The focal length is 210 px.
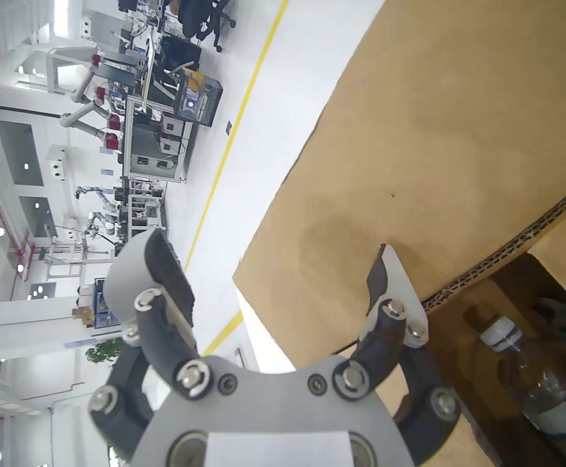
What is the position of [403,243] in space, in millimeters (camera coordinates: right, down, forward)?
(73, 4, 119)

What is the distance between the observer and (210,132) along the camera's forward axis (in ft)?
8.252

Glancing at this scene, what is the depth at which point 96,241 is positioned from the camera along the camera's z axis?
4.674 m

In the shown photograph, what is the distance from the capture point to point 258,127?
170.8 centimetres

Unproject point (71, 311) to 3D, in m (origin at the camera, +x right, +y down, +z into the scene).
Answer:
(-4.479, 1.669, 4.341)

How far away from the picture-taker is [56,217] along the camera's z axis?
4.969m

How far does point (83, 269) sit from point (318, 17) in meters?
6.312

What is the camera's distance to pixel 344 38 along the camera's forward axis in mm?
1053

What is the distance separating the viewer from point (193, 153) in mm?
3069

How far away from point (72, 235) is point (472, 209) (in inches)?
283.82

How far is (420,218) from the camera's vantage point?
11.1cm

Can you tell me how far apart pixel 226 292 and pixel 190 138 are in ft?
7.808

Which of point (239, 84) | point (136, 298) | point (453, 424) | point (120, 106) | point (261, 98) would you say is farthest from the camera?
point (120, 106)

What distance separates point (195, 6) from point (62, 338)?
611.4cm

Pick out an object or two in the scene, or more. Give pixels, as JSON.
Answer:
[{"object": "bottle", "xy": [521, 366]}]

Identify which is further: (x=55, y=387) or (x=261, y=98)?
(x=55, y=387)

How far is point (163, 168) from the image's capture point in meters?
3.160

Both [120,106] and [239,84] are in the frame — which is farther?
[120,106]
